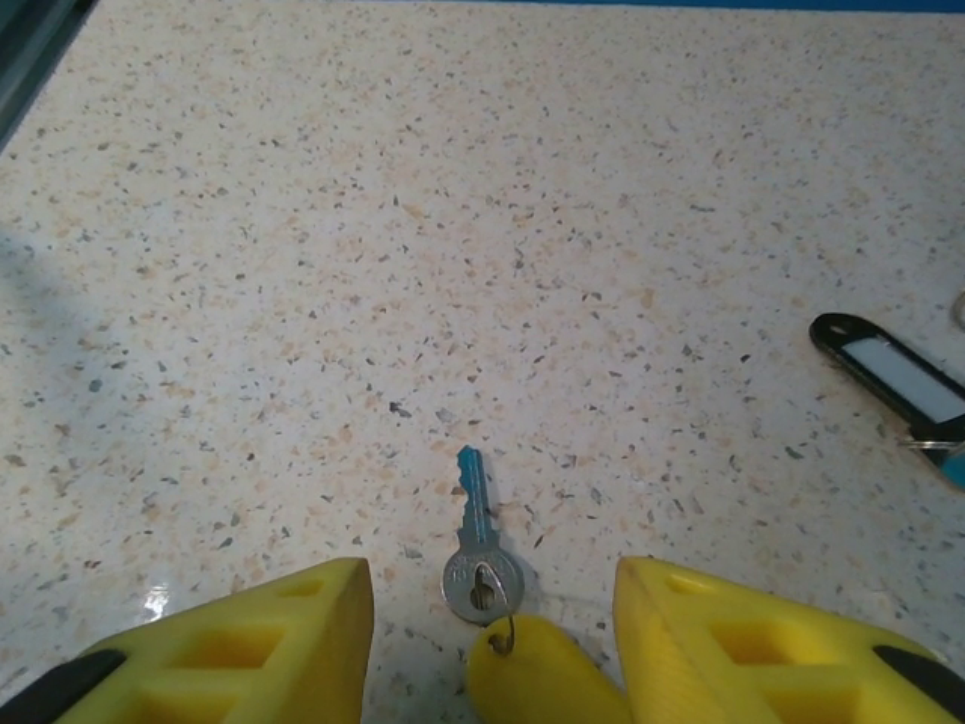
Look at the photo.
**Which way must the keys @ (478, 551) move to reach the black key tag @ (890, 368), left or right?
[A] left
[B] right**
B

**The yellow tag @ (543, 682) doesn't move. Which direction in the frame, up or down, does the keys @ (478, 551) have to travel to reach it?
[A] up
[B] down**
B

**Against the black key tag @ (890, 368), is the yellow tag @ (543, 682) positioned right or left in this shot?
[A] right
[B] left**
B

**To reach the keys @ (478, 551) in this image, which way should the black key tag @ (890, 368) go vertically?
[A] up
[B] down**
B

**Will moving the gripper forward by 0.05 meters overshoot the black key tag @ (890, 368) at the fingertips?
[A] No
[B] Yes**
A

